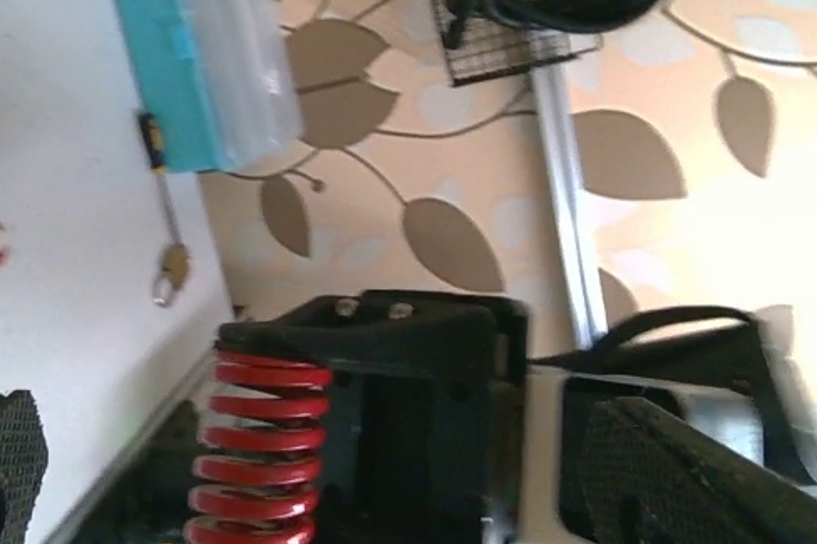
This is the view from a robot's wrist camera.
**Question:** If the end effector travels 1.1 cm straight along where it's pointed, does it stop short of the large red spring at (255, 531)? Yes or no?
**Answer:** Yes.

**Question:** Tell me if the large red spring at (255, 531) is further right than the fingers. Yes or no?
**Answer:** No.

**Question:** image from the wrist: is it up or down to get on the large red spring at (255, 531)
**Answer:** Down.

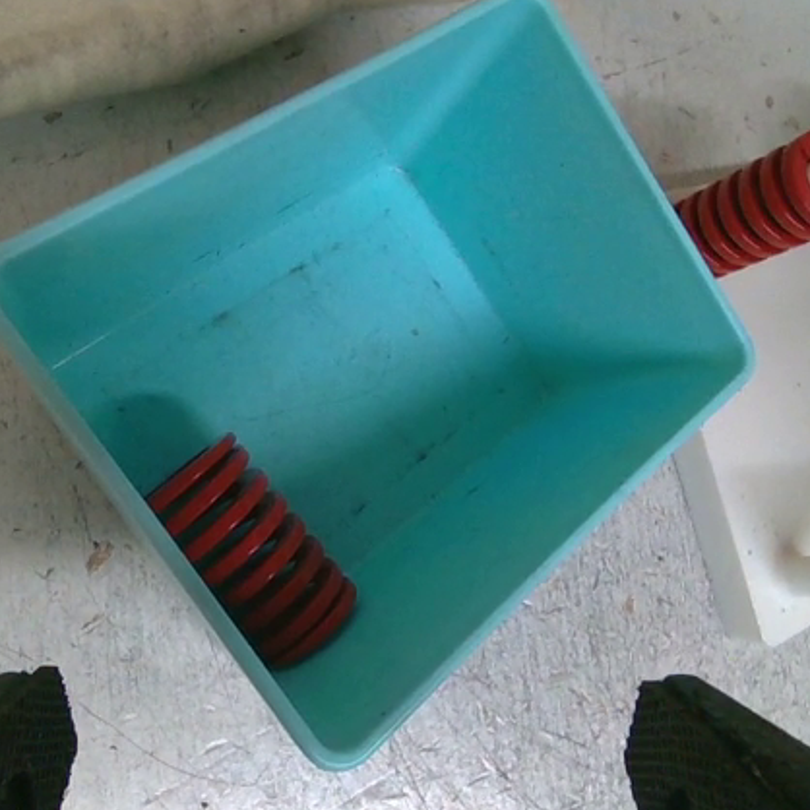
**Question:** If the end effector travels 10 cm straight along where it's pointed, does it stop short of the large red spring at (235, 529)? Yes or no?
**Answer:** No.

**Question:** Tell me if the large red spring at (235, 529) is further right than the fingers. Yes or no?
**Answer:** No.

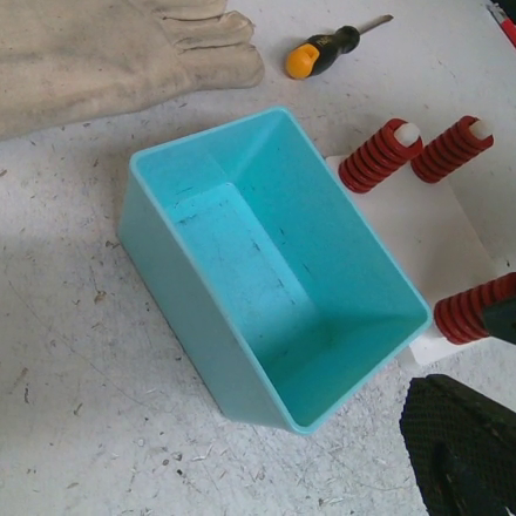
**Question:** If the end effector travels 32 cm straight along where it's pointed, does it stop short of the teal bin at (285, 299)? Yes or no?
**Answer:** No.

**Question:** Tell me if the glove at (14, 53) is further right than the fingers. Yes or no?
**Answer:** No.

